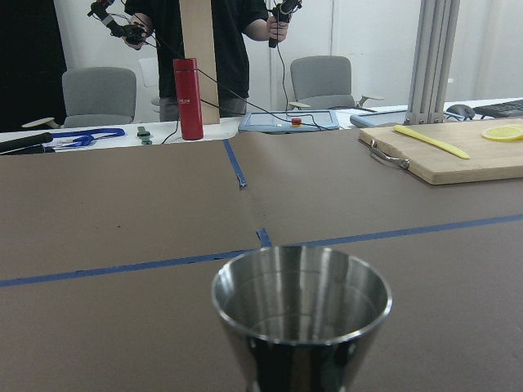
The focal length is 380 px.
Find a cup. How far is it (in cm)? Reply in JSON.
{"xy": [302, 310], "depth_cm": 20.8}
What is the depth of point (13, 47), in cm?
200.9
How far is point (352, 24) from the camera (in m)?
2.53
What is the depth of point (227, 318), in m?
0.17
